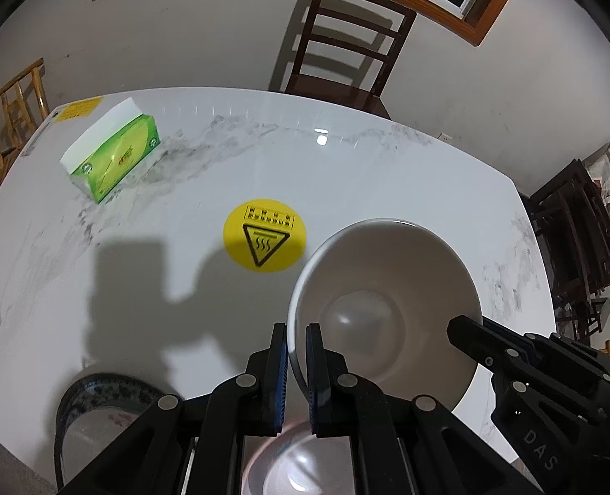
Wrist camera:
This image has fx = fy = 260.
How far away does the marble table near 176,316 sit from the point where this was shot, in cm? Depth: 23.1 centimetres.
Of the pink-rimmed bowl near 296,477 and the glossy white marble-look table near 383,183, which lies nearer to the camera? The pink-rimmed bowl is closer.
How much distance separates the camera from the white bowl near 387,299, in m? 0.169 metres.
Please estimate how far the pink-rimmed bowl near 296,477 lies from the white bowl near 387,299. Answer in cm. 20.9 centimetres or so.
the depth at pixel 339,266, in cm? I'd estimate 14.6 centimetres.
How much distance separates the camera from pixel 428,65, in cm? 79.8 centimetres or so.
